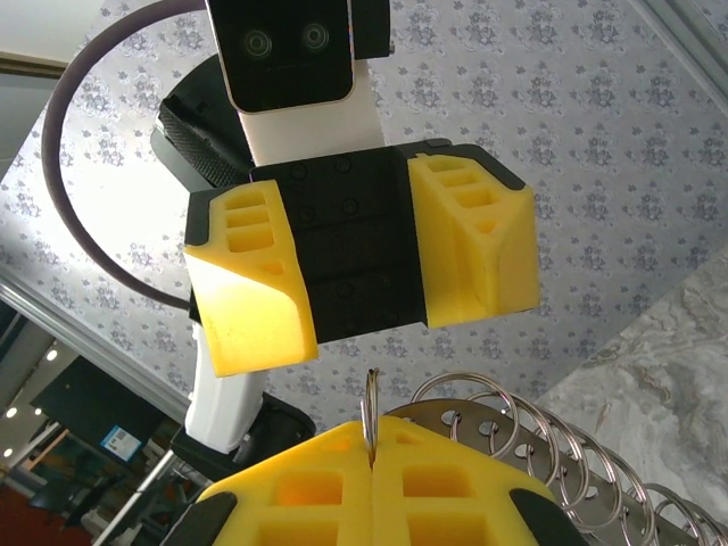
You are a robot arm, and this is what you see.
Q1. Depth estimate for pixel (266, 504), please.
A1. 6.3 centimetres

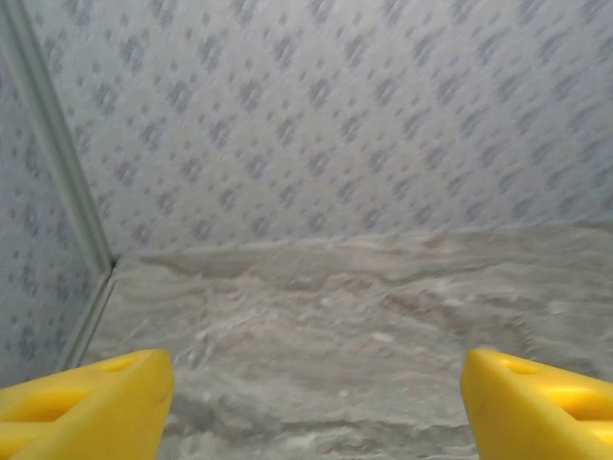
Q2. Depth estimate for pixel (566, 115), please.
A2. 72.8 centimetres

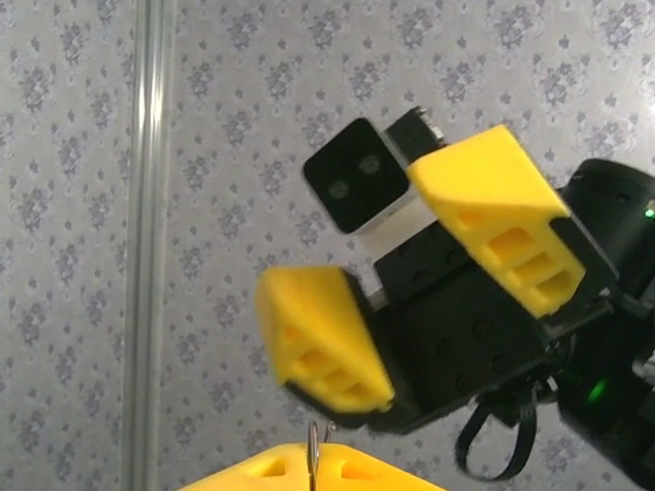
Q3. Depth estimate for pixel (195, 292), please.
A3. 77.3 centimetres

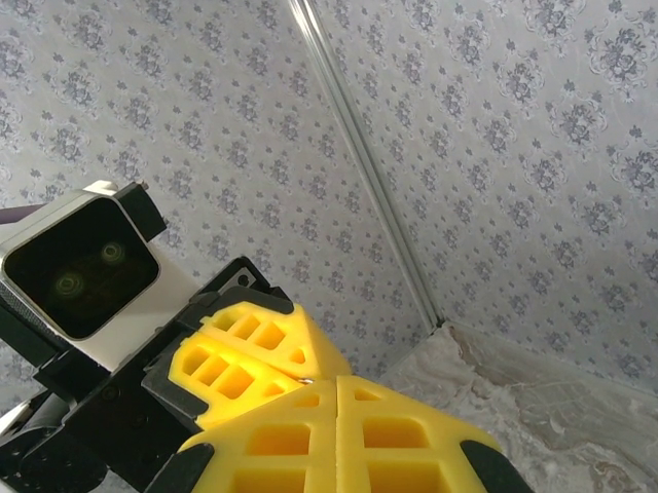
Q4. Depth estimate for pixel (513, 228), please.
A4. 64.7 centimetres

